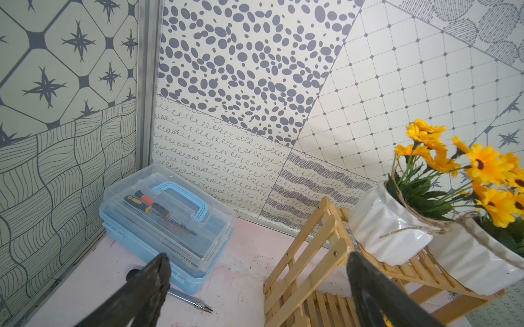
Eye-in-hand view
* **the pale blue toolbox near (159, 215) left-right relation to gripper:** left
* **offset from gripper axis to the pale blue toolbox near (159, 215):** 21.4 cm to the left and 19.2 cm down
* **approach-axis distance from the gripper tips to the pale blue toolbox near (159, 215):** 24.1 cm
